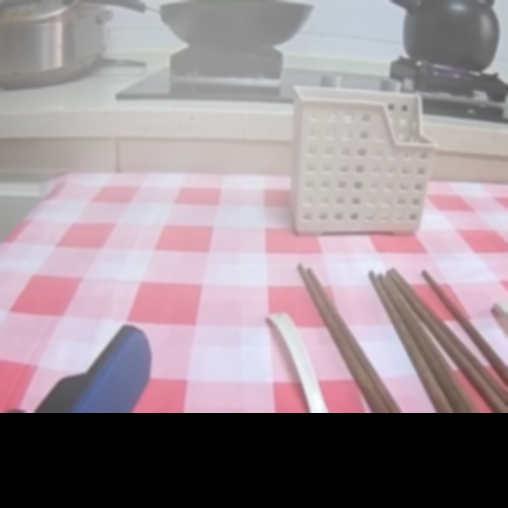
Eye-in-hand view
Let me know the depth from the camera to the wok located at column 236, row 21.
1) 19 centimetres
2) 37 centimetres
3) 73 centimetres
3
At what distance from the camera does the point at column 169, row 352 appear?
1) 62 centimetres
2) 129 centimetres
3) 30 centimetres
3
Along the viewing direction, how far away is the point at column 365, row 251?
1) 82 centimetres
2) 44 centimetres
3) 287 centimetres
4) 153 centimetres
2
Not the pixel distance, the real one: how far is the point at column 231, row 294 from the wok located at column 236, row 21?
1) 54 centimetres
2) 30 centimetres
1
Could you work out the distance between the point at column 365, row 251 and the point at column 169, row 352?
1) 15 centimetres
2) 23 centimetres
2
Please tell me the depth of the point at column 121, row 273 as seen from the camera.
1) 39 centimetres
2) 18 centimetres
1
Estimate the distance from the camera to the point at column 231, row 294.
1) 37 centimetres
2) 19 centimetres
1
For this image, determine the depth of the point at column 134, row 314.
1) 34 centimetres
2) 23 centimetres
1
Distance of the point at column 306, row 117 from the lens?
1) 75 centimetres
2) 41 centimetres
2
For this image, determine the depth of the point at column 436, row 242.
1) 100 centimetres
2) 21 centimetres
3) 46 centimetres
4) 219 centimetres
3
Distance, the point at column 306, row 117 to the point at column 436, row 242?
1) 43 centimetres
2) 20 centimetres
2
